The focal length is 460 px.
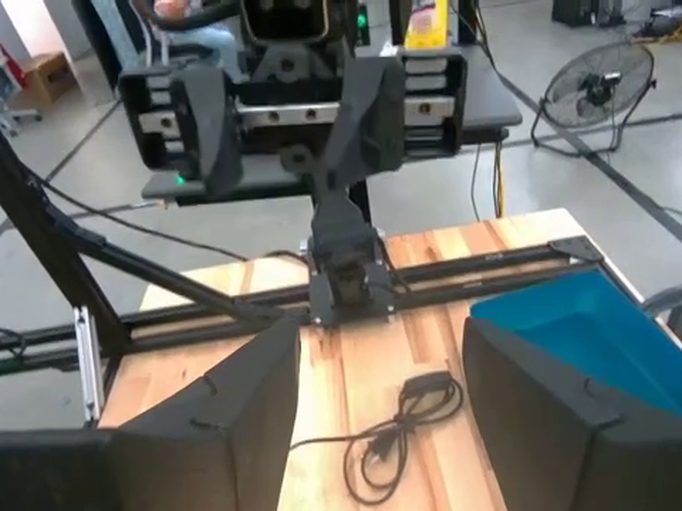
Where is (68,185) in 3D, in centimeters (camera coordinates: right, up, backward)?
(-194.5, 50.3, -327.1)

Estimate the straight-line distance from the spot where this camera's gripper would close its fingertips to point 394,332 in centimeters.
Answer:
56.6

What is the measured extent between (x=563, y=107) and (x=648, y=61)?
49.6cm

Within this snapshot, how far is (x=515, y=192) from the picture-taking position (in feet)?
8.233

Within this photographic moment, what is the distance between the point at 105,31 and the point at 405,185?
4.009 meters

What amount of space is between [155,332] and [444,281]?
18.18 inches

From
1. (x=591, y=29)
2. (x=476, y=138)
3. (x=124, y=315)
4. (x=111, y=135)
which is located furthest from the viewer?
(x=591, y=29)

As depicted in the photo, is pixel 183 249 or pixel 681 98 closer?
pixel 183 249

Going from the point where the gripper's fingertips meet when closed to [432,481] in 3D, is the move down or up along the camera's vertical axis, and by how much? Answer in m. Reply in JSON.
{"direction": "down", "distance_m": 0.224}

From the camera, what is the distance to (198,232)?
2.521 m

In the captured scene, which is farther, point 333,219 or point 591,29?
point 591,29

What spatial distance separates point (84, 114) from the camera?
445.2 centimetres

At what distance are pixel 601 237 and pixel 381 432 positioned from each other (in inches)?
77.75

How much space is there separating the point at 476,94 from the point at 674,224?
172.4cm

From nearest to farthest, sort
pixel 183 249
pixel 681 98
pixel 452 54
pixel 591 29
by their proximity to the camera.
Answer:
pixel 452 54 < pixel 183 249 < pixel 681 98 < pixel 591 29

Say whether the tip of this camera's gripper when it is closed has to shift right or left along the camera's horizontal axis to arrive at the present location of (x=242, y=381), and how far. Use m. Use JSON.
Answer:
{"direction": "left", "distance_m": 0.026}

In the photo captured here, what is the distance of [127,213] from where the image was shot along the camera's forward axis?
2.807m

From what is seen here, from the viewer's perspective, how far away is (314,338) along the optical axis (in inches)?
26.77

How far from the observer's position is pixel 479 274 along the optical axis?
0.728 m

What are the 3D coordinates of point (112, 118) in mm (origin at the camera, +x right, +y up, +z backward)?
(-2152, 1295, -4326)

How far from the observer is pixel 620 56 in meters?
2.573

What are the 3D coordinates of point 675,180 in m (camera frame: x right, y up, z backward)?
(1.737, 0.387, -2.367)

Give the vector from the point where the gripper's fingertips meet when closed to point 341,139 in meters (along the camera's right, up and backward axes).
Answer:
(-0.010, 0.069, -0.089)

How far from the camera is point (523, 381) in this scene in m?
0.077

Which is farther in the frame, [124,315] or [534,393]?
[124,315]

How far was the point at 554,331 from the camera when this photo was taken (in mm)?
624

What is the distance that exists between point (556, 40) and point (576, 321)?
4635mm
